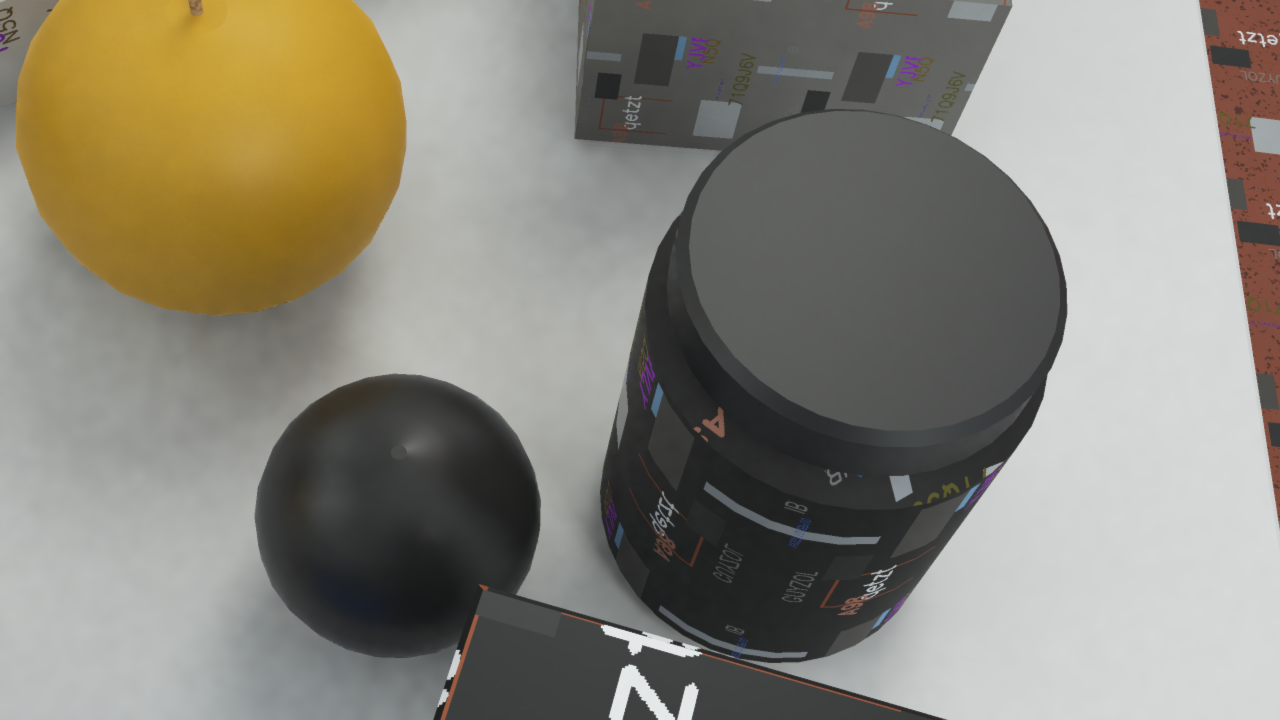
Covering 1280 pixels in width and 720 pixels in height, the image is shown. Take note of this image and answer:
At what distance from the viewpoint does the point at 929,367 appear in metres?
0.27

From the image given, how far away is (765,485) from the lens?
278mm

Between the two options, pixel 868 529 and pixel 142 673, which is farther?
pixel 142 673

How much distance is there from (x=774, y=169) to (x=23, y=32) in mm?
199

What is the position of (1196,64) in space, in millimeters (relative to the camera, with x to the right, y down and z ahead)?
(155, -82, 454)

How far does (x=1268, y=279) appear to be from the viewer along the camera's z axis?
4.106 feet

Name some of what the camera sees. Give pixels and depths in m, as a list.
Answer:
- jar [825,379]: 0.266 m

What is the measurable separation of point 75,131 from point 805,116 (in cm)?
14.4

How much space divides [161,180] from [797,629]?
0.15 meters

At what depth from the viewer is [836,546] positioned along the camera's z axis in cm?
29.1

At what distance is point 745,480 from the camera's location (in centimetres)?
28.0

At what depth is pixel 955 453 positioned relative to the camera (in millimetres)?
272

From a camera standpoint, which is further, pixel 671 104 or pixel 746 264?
pixel 671 104

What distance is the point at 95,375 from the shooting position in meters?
0.37

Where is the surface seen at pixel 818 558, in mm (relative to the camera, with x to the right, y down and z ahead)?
(32, 36, 297)

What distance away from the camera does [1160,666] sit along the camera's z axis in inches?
14.30

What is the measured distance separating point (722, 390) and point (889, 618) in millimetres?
103

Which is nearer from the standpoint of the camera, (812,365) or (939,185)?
(812,365)
